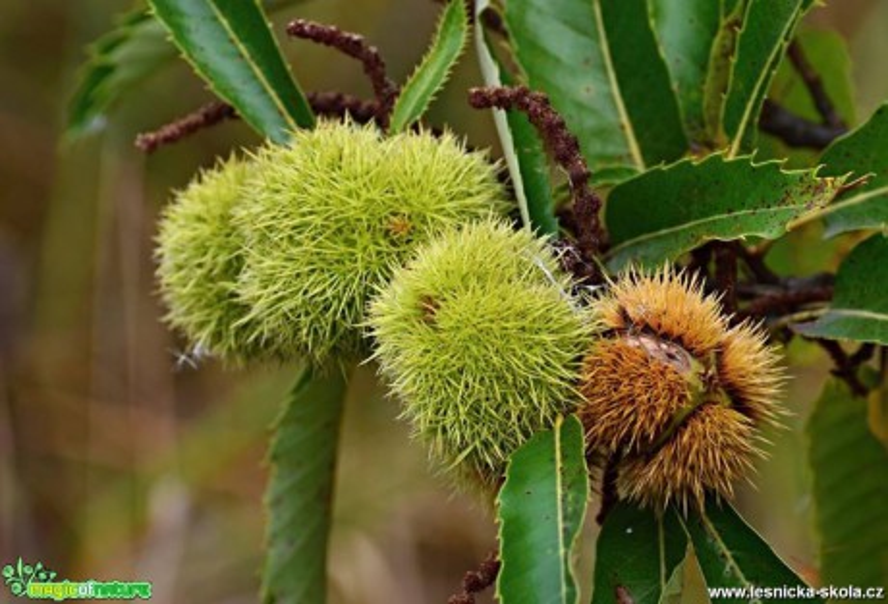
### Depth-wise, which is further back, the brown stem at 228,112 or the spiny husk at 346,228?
The brown stem

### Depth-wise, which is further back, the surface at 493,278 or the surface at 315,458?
The surface at 315,458

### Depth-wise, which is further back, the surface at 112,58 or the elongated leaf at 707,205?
The surface at 112,58

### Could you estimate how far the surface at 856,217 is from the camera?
About 488 mm

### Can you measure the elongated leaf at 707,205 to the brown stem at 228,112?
About 152 mm

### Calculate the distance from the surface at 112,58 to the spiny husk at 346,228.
About 161 mm

